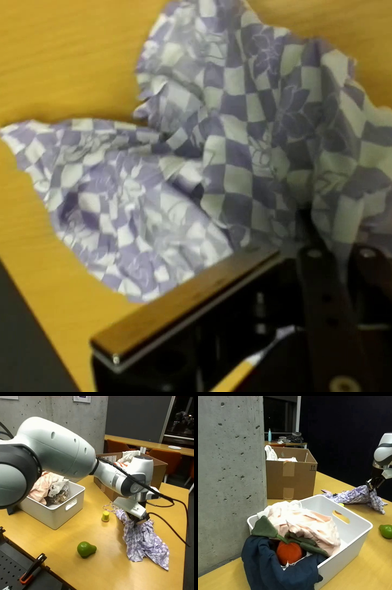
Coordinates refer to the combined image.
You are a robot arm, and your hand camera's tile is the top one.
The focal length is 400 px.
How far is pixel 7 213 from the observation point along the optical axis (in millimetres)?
336

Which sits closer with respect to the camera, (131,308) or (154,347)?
(154,347)

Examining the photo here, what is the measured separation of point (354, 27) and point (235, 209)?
140 millimetres

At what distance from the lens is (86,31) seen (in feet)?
0.862

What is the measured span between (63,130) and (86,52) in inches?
2.10

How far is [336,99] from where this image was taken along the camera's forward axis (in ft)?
0.458

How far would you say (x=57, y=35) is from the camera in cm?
26.8

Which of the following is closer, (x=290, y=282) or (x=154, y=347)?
(x=154, y=347)

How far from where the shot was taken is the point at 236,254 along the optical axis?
0.410ft

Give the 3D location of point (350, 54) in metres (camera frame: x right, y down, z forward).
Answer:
(0.092, -0.085, 0.230)

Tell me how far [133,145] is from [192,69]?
0.059m

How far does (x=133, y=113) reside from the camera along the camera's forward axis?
0.272 m

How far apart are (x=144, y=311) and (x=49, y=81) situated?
0.737 ft

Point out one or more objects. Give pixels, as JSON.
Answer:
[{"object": "checked cloth", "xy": [252, 152]}]

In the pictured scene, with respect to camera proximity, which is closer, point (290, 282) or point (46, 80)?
point (290, 282)

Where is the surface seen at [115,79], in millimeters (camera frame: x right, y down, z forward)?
(-51, -76, 271)

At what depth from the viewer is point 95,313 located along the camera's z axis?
1.189ft

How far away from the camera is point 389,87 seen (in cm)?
23.2
